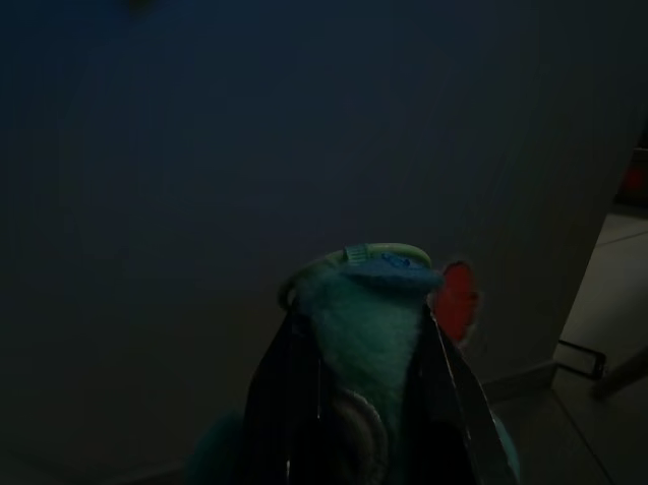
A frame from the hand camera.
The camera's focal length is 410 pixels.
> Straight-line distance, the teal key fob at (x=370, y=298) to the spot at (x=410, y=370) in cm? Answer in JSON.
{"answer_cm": 1.5}
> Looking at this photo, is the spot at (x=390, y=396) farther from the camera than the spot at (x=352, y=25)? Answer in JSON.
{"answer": false}
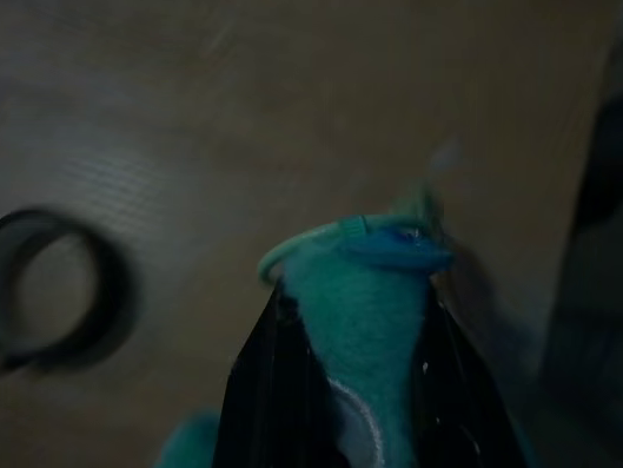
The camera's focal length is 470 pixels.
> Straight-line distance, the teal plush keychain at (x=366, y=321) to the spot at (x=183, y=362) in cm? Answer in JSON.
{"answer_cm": 9.8}
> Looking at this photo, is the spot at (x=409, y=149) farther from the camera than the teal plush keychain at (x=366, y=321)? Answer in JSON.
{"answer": true}
